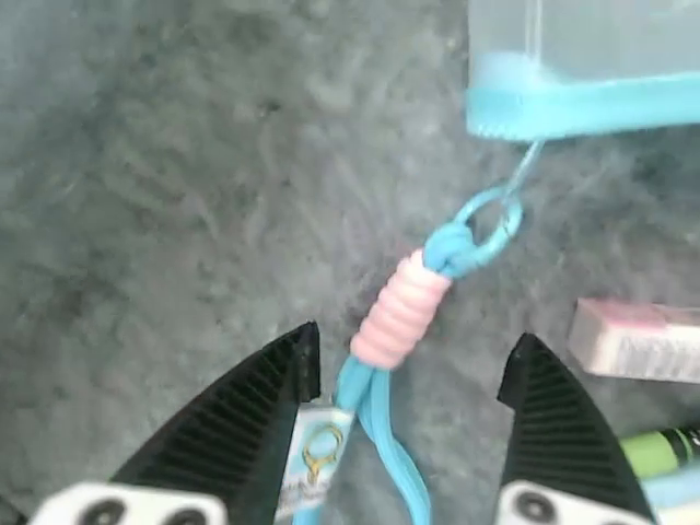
the pink bead at [401, 310] est. width (metres) ... 0.016
the pink bead at [401, 310] longest dimension (metres) ... 0.032
the pink eraser at [640, 340] camera range (metres) ... 0.133
the green pen at [662, 448] ↔ the pink eraser at [640, 340] distance (metres) ... 0.043
